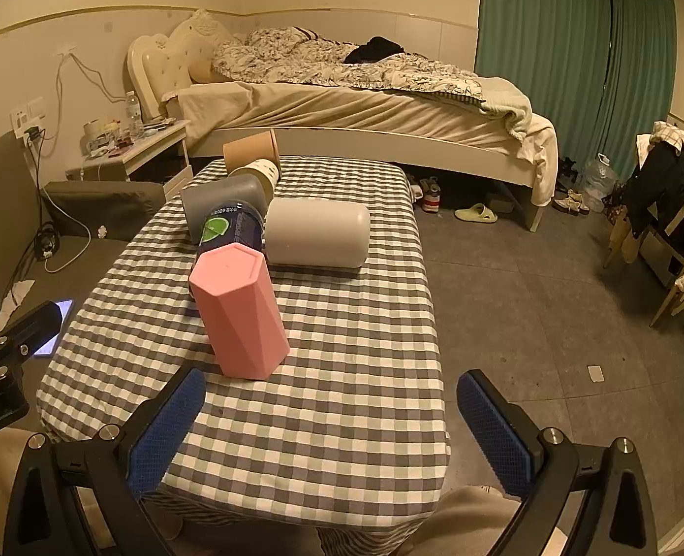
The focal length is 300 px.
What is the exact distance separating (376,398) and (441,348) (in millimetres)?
712

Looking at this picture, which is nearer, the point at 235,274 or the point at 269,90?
the point at 235,274

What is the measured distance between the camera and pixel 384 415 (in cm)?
21.2

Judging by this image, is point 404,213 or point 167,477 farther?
point 404,213

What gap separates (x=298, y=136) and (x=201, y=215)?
42.15 inches

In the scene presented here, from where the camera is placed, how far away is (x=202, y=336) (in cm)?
25.6

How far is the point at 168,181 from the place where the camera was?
3.710 feet

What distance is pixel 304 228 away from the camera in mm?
290

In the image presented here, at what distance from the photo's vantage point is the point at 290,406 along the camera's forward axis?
0.703 ft

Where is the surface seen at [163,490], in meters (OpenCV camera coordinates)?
(-0.130, 0.157, 0.153)

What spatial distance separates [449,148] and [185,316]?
1.28m

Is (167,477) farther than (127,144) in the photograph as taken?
No

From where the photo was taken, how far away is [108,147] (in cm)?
83.1

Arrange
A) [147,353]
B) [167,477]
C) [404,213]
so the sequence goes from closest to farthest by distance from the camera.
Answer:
[167,477]
[147,353]
[404,213]

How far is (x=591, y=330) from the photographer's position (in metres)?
0.92

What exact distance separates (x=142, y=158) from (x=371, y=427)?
1.18 m

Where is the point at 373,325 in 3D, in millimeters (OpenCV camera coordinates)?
(29, 44, 277)

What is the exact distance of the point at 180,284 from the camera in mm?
301

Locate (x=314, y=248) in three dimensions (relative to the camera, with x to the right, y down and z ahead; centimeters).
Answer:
(-2.7, -2.9, 29.7)

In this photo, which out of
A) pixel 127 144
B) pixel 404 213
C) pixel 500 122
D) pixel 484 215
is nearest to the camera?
pixel 404 213

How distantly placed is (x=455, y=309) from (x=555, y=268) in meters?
0.68

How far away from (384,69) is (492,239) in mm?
942

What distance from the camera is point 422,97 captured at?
1.10m
